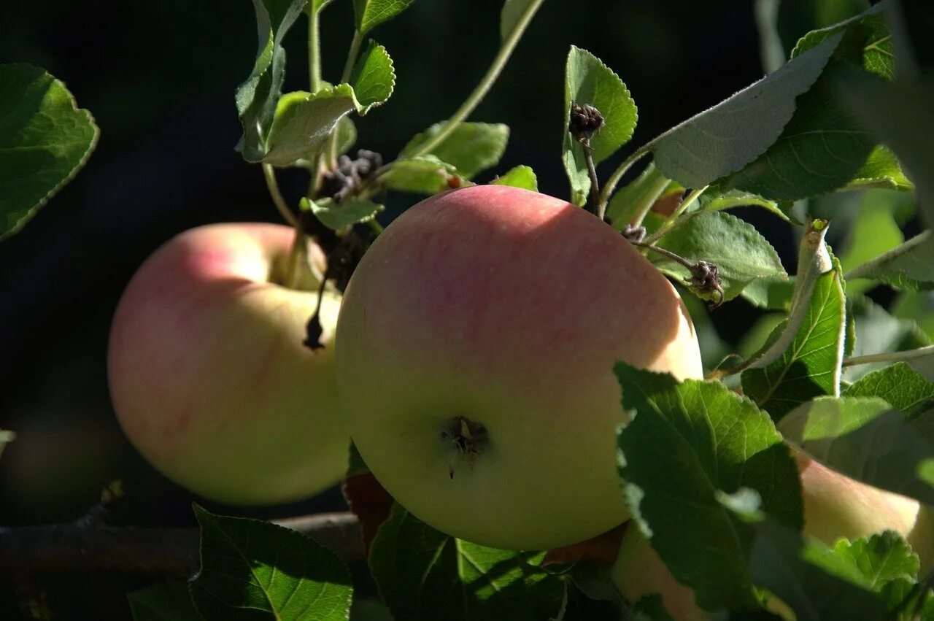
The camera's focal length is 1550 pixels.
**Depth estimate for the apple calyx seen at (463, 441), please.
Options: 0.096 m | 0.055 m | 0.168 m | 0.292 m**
0.292 m

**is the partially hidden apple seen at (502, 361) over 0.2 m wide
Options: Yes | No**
No

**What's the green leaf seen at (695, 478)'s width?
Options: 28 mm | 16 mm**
28 mm

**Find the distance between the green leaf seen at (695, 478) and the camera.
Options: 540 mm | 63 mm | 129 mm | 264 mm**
264 mm

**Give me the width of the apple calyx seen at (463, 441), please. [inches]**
0.3 in

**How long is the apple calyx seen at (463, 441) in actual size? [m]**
0.012 m

